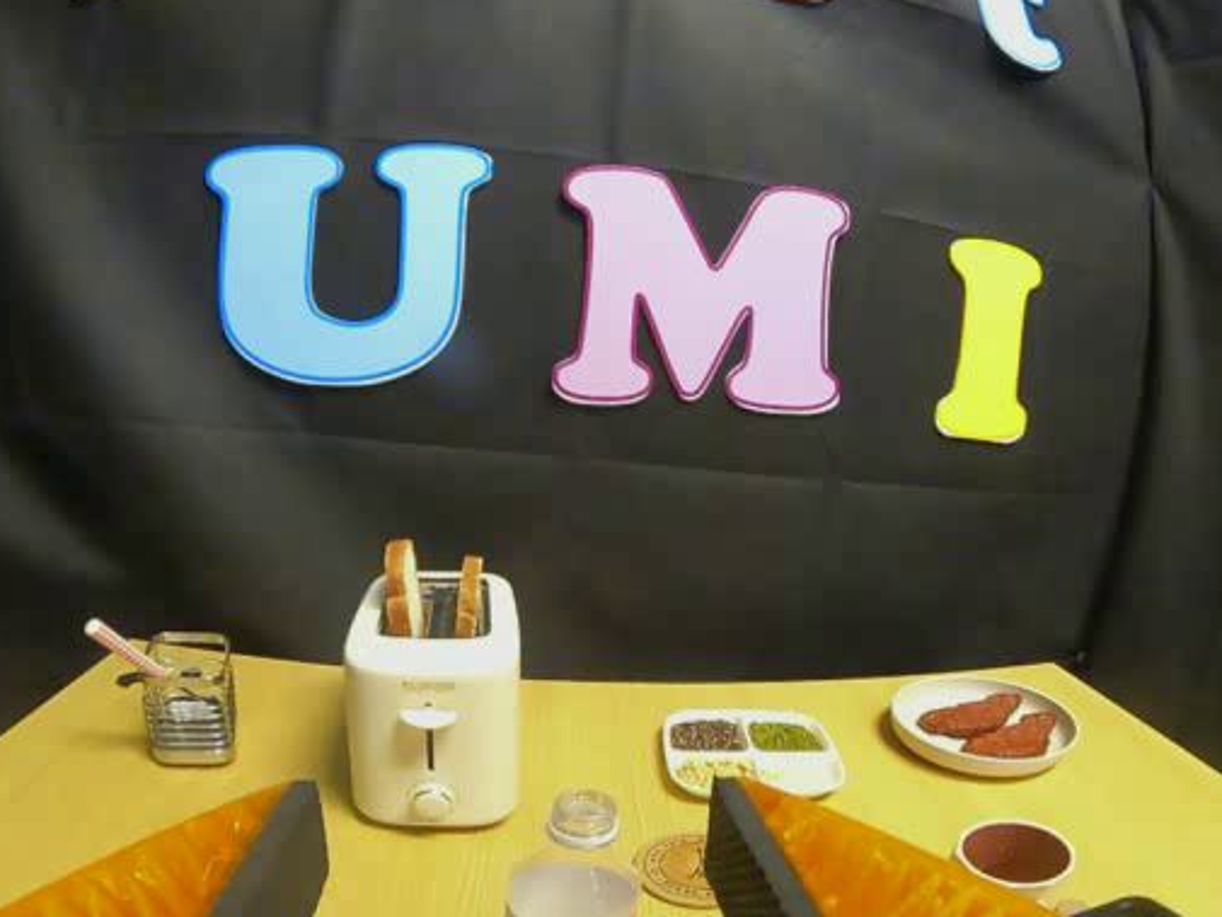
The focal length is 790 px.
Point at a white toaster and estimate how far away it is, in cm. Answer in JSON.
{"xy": [431, 685], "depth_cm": 47.9}
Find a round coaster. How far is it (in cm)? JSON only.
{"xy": [669, 862], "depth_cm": 46.9}
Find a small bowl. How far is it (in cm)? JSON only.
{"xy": [937, 693], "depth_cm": 72.8}
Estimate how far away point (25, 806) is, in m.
0.44
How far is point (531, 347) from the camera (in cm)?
84.0
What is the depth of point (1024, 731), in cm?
62.4
